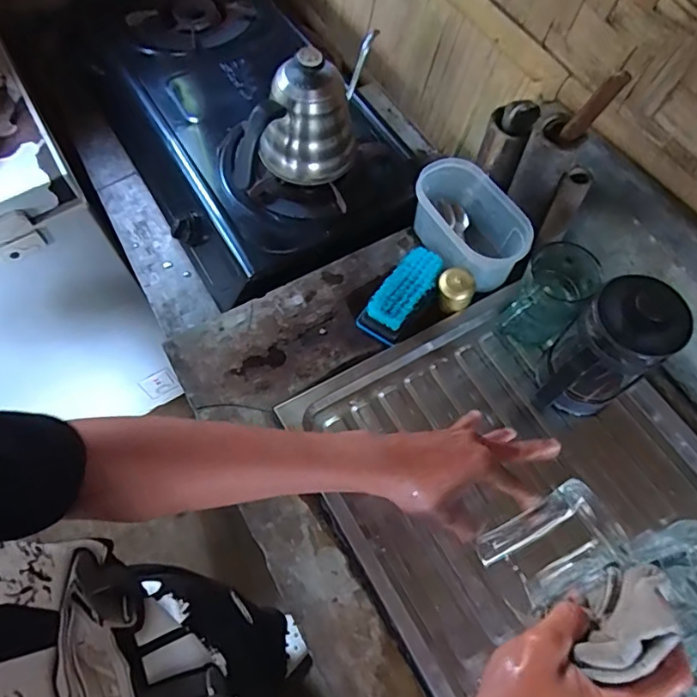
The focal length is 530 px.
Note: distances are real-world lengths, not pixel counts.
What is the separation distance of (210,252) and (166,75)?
0.380 m

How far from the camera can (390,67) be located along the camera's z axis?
0.942 m

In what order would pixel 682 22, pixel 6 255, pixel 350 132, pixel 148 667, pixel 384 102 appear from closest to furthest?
pixel 148 667 → pixel 682 22 → pixel 350 132 → pixel 6 255 → pixel 384 102

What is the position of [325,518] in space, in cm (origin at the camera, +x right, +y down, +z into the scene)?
(-2.4, 18.1, 56.9)

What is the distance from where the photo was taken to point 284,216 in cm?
76.6

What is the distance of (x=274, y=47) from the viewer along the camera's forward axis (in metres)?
0.901

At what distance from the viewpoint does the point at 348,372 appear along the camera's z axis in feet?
2.083

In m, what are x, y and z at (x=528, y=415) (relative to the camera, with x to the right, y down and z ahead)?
(0.220, 0.083, 0.654)

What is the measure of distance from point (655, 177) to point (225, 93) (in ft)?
2.141

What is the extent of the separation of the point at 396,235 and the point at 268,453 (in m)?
0.424

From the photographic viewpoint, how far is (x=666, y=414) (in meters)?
0.896

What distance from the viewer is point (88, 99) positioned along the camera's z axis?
1.102 meters

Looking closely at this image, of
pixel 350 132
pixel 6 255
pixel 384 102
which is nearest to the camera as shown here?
pixel 350 132

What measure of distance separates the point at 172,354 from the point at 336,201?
0.318m

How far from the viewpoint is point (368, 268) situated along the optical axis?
711 millimetres

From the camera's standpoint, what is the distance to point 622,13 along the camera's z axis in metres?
0.590

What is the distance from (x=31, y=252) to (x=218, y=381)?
18.94 inches

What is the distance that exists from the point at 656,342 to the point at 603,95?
25.7 cm

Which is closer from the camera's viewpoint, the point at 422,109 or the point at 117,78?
the point at 422,109

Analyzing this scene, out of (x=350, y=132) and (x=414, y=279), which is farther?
(x=350, y=132)

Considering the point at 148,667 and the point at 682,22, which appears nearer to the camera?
the point at 148,667

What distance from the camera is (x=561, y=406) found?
2.027 feet

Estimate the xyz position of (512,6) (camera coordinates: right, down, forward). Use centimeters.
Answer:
(21.5, -45.0, 70.3)
